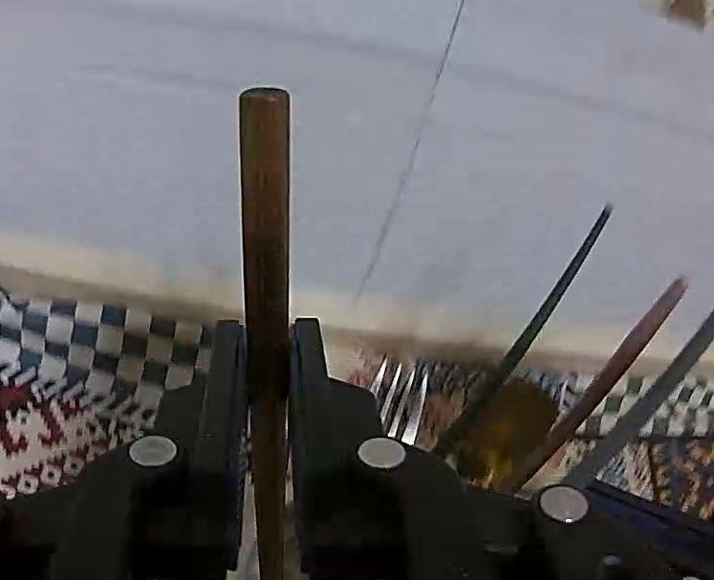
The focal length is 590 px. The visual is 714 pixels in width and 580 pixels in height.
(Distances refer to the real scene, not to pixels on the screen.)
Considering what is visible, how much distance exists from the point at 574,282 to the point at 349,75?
18.5 cm

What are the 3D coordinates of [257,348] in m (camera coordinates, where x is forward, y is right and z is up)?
(0.112, -0.019, -0.011)

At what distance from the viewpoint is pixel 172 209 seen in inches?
11.10

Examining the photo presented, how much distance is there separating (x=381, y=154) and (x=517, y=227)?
0.085 metres

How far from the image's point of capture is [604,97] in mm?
233

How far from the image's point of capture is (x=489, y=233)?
0.296m

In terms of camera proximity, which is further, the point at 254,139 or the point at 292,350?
the point at 292,350

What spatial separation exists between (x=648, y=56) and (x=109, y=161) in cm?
25.2

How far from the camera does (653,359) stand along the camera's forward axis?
0.378 meters

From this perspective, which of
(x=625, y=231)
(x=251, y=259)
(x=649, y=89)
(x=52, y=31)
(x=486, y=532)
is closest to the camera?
(x=486, y=532)

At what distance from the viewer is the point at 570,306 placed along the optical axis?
0.345 meters

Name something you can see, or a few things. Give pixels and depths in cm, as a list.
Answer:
- fork (399,396): 34.5 cm
- brown wooden handle (264,225): 9.9 cm

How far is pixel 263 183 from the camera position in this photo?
95mm

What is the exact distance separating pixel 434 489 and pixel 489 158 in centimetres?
20.7

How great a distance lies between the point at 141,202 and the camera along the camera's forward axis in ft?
0.912

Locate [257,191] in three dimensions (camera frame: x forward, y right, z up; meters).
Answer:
(0.096, -0.016, 0.016)

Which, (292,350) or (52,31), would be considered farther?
(52,31)

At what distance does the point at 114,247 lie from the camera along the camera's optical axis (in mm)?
303
